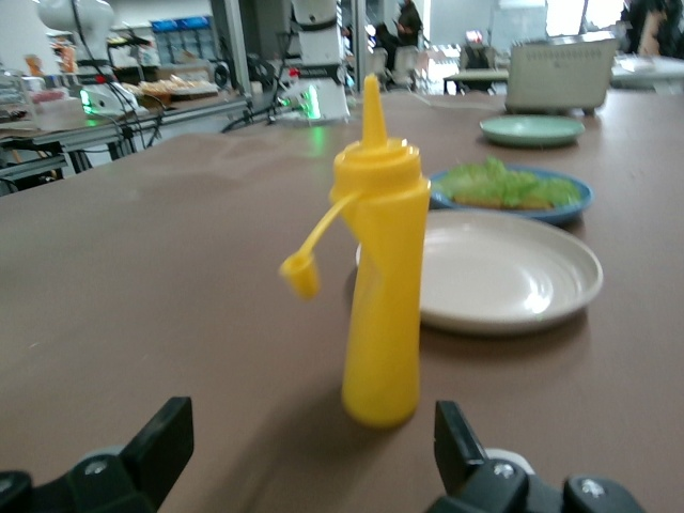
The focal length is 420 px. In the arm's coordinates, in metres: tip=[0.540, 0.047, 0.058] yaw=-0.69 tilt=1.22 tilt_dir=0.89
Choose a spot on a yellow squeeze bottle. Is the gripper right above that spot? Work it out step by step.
Yellow squeeze bottle: pixel (381, 189)
Going straight down, the gripper lands at: (317, 408)
Offset right in the image ≈ 0.030 m
Offset up in the image ≈ 0.039 m
Image right, in the arm's axes = (cos(yaw), sin(yaw)) = (cos(-0.69), sin(-0.69)) = (0.771, -0.637)
Image up, in the arm's axes = (-sin(yaw), cos(yaw)) = (0.637, 0.771)
Move = offset right × image right + offset up × image up = 0.030 × (0.771, -0.637) + 0.039 × (0.637, 0.771) = (0.048, 0.011) m
Goal = tip + move = (0.540, 0.047) + (0.048, 0.011) = (0.588, 0.058) m
Length of the move = √(0.048² + 0.011²) = 0.049 m
Lined up (within 0.02 m)? 0.049 ≥ 0.02, so no
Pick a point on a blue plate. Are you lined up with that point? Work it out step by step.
Blue plate: pixel (563, 214)
Going straight down, the gripper lands at: (317, 408)
Offset right in the image ≈ 0.243 m
Offset up in the image ≈ 0.282 m
Image right, in the arm's axes = (cos(yaw), sin(yaw)) = (cos(-0.69), sin(-0.69)) = (0.771, -0.637)
Image up, in the arm's axes = (-sin(yaw), cos(yaw)) = (0.637, 0.771)
Move = offset right × image right + offset up × image up = 0.243 × (0.771, -0.637) + 0.282 × (0.637, 0.771) = (0.367, 0.063) m
Goal = tip + move = (0.540, 0.047) + (0.367, 0.063) = (0.907, 0.110) m
Length of the move = √(0.367² + 0.063²) = 0.372 m
Lined up (within 0.02 m)? 0.372 ≥ 0.02, so no
